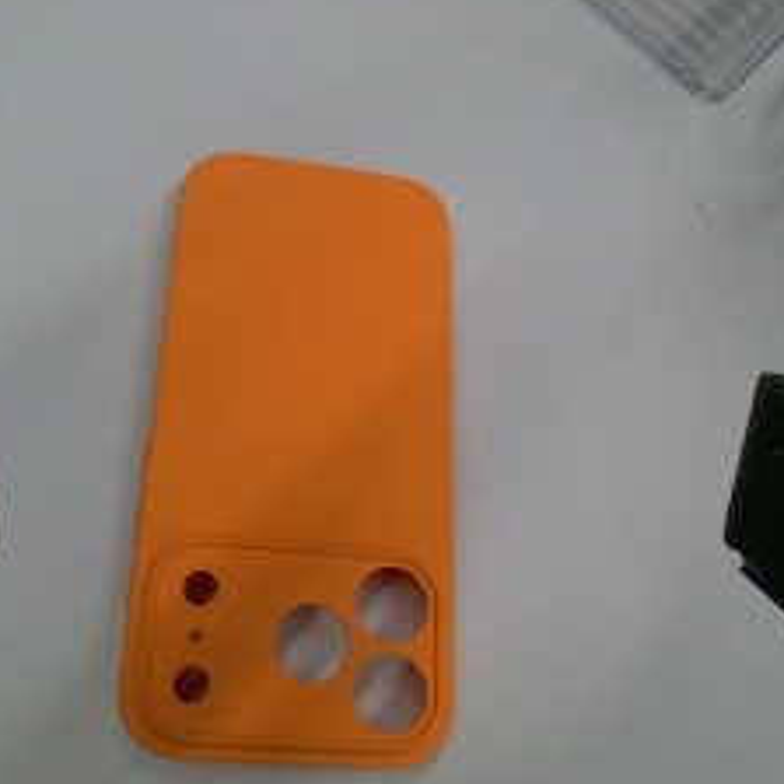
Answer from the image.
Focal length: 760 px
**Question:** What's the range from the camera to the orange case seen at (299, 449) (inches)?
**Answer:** ~7.3 in

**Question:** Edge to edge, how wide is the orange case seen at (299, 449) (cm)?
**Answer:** ~7.4 cm

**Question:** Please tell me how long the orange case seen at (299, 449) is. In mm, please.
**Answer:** ~151 mm

